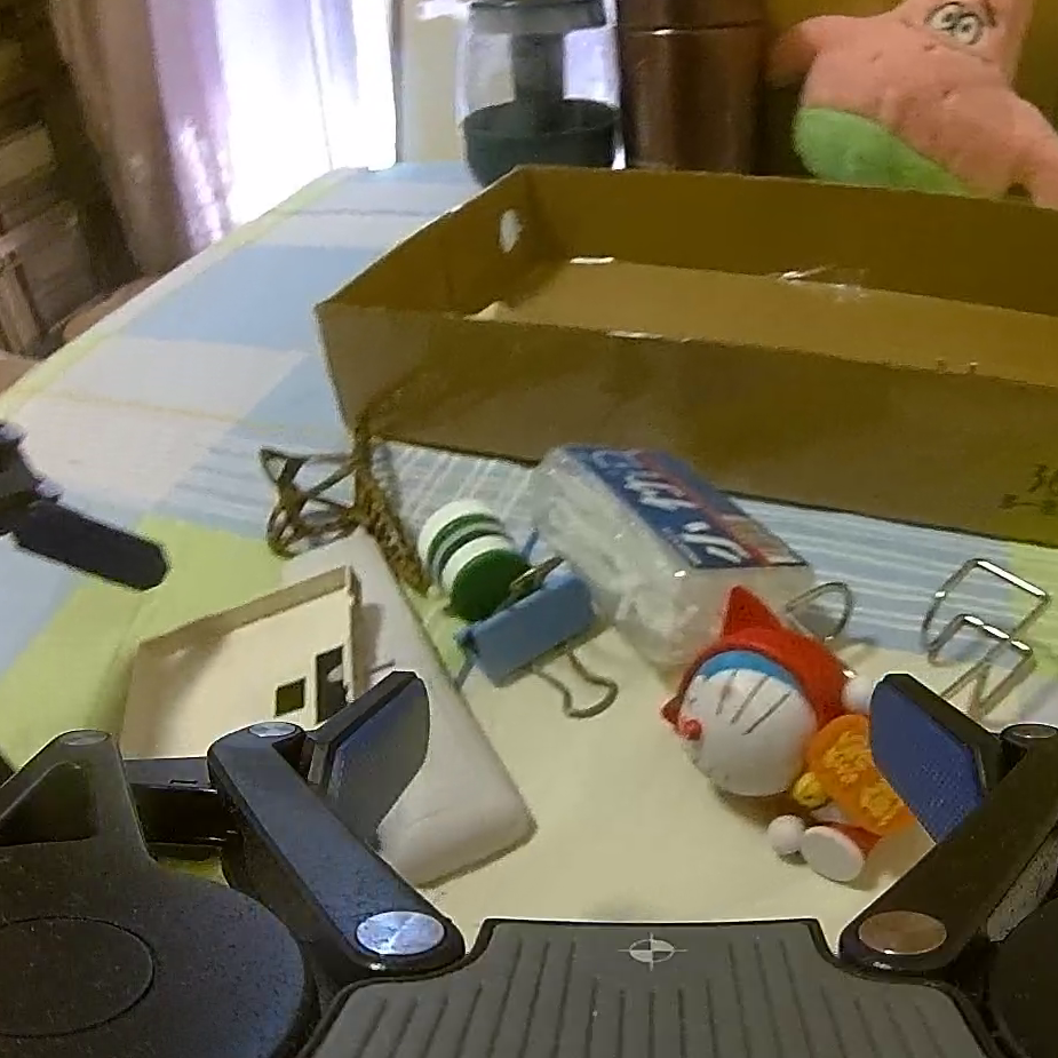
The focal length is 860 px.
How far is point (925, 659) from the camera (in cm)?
26.0
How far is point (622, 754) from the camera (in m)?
0.237
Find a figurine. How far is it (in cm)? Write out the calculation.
Position in the image: (769, 715)
Edge pixels: (737, 795), (848, 674)
Apparent size = √((848 − 737)² + (795 − 674)²) = 164 px
Real size ≈ 4.1 cm
Distance = focal length × real size ÷ apparent size = 860 × 4.1 ÷ 164 = 21.5 cm
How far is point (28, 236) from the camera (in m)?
1.691
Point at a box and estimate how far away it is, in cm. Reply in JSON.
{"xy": [572, 286], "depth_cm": 49.8}
